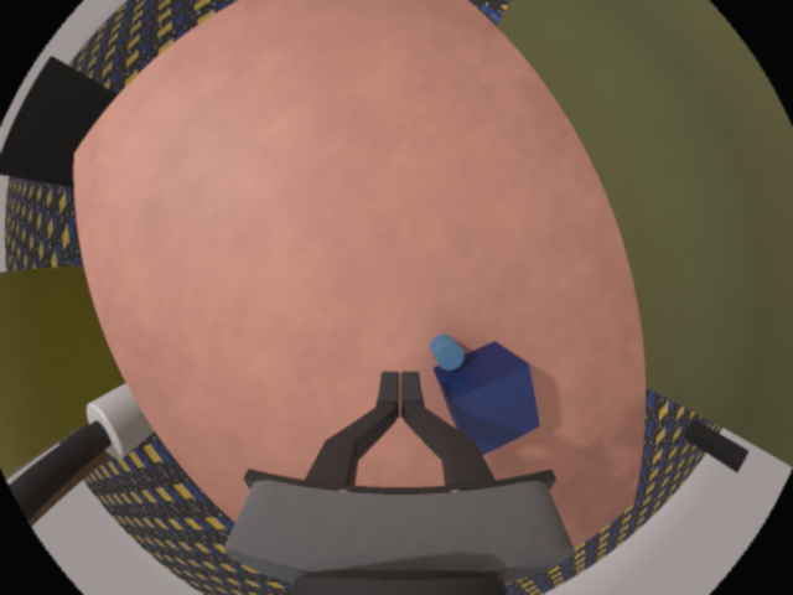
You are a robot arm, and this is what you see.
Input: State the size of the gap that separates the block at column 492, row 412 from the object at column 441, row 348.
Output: 0.5 cm
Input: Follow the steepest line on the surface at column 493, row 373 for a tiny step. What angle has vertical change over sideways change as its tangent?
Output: 89 degrees
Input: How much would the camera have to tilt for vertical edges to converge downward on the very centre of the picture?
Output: 8 degrees
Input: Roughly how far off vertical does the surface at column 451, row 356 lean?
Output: 90 degrees
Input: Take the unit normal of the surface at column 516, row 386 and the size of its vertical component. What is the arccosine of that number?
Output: 0 degrees
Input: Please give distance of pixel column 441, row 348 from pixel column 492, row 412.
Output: 5.4 cm
